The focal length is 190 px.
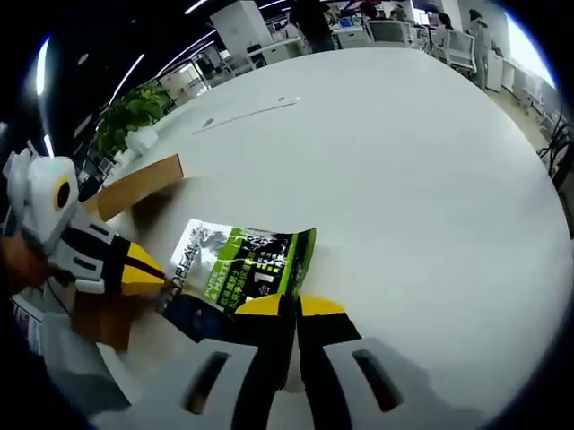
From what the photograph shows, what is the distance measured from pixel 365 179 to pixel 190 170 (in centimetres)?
28.0

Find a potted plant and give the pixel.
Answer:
(130, 112)

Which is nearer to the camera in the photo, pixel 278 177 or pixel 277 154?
pixel 278 177

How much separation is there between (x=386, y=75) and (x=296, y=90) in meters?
0.206

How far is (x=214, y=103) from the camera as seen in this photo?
55.5cm

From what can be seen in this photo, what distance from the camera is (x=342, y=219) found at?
14.6 centimetres

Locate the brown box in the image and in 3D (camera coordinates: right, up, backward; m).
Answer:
[134, 188], at (-0.195, 0.030, -0.183)

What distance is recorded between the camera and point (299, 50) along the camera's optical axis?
2324 millimetres

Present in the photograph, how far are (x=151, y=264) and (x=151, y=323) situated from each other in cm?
7.7

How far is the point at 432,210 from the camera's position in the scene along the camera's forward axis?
0.392ft

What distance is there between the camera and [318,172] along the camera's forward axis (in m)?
0.184

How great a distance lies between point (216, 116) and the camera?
43.5 centimetres

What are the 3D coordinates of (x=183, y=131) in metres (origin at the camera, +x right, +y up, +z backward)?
(-0.331, 0.257, -0.496)

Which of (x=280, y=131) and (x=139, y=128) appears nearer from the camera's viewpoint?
(x=280, y=131)

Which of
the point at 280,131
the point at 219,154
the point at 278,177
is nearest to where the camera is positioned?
the point at 278,177

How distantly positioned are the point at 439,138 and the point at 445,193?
3.38 inches

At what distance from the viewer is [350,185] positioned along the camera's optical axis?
162mm

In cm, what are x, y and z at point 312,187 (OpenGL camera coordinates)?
(2.3, 2.3, -17.6)

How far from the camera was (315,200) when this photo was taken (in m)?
0.166
